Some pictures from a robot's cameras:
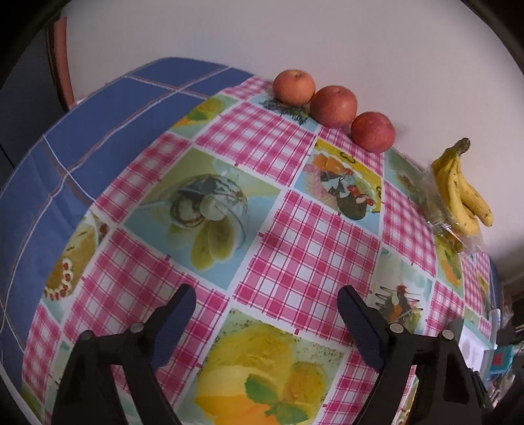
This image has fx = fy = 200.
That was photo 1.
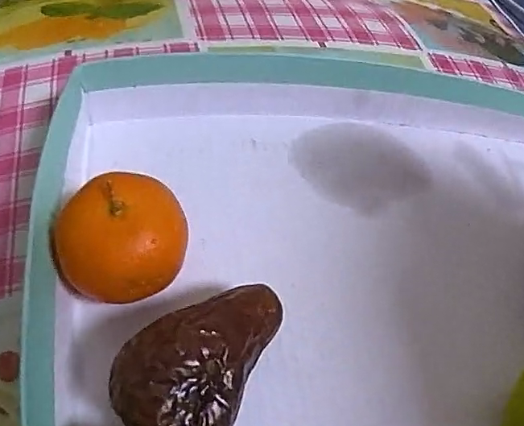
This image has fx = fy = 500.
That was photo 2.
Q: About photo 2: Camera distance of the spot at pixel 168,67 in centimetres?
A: Its depth is about 18.6cm.
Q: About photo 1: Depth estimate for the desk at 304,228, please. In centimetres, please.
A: The desk at 304,228 sits about 19.4cm away.
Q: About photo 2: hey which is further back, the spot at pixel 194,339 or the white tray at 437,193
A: The white tray at 437,193 is further away.
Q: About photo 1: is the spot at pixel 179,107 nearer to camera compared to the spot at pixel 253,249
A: no
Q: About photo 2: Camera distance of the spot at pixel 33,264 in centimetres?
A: Looks like 12.4cm.
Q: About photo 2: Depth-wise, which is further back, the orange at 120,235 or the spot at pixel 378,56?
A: Looks like the spot at pixel 378,56.
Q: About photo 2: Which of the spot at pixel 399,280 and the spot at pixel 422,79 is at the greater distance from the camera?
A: That's the spot at pixel 422,79.
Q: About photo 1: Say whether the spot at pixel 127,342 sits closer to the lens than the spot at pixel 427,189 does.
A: yes
